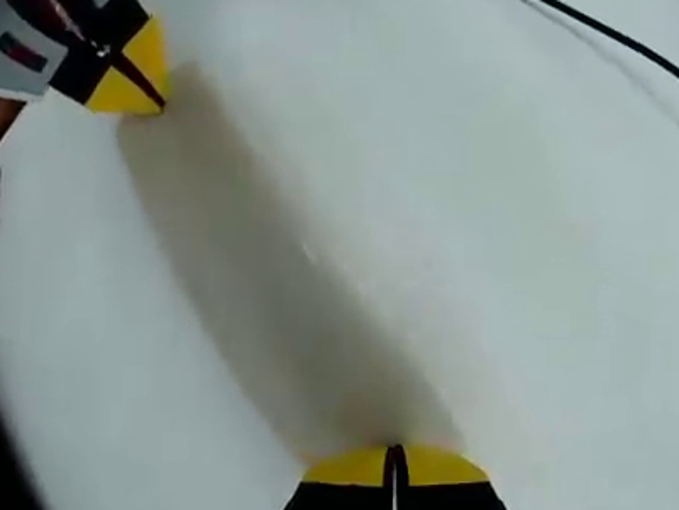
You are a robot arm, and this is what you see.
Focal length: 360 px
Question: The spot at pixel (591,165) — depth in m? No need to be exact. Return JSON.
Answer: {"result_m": 0.15}

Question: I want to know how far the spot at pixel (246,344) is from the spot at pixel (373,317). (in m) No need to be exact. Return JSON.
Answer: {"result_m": 0.06}

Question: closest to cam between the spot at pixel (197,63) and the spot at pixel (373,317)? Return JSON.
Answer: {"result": "spot at pixel (373,317)"}

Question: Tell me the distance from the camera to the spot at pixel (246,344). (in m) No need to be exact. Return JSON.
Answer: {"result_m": 0.16}

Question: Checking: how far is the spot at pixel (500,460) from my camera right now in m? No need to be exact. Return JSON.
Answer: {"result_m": 0.13}

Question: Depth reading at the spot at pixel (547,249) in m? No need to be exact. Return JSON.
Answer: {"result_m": 0.15}

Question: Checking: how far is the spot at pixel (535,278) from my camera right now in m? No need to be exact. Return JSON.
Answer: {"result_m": 0.14}

